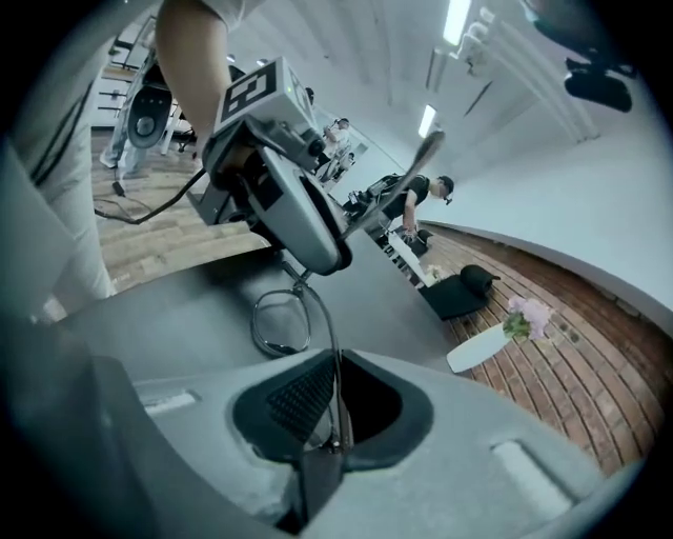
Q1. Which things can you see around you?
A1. I can see a pair of glasses, a gray table, a hand-held gripper with a black-and-white marker, a vase of flowers, some people and a wooden floor.

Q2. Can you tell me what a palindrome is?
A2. A palindrome is a word or phrase that reads the same forwards and backwards, such as 'level'.

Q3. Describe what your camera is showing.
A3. A wide, round view shows grippers handling a pair of glasses over a gray table, with people working in a bright room behind.

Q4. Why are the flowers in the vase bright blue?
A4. They aren't blue; they're pinkish-purple.

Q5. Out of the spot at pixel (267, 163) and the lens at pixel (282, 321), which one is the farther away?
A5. the lens at pixel (282, 321)

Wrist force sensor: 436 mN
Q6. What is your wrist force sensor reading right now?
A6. My wrist force sensor reads 436 mN.

